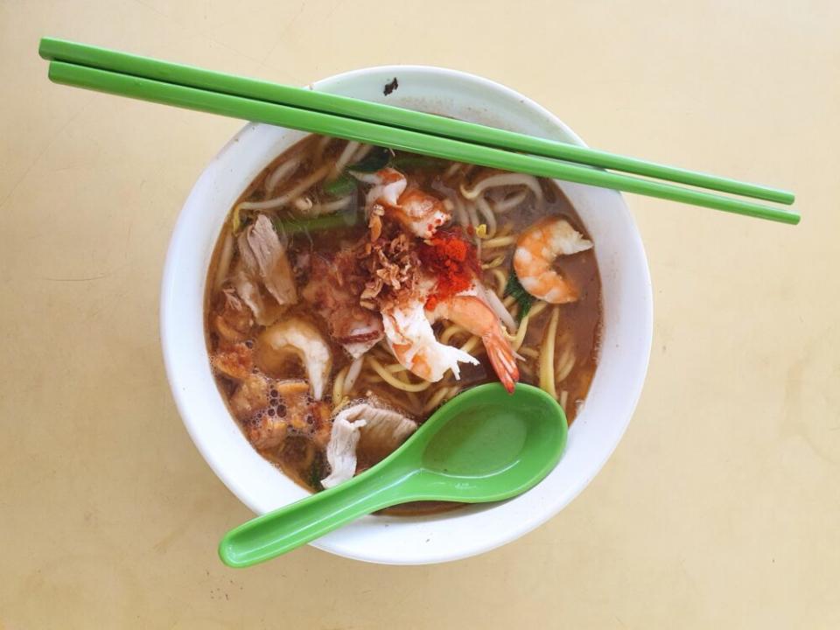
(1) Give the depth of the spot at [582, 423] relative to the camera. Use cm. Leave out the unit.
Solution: 39.9
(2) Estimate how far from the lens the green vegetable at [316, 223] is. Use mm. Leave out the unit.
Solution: 400
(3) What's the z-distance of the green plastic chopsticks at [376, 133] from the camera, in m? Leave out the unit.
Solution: 0.357
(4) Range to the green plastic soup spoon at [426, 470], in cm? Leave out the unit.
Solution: 40.3
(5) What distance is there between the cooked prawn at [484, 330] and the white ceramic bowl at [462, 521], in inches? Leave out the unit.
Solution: 2.8
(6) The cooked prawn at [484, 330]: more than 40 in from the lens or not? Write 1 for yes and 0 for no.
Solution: 0
